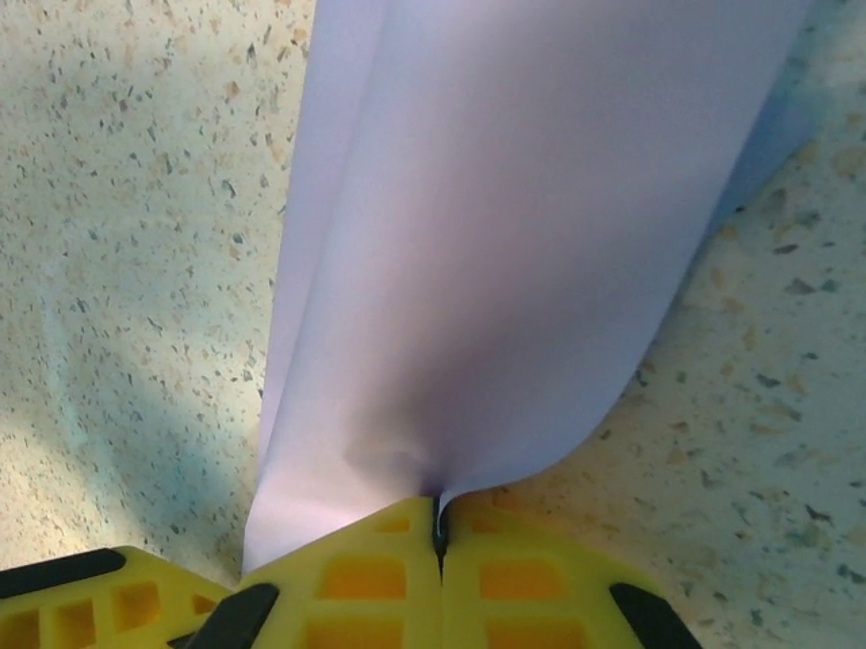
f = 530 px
jaw tip to the paper near (512, 168) distance ... 61 mm
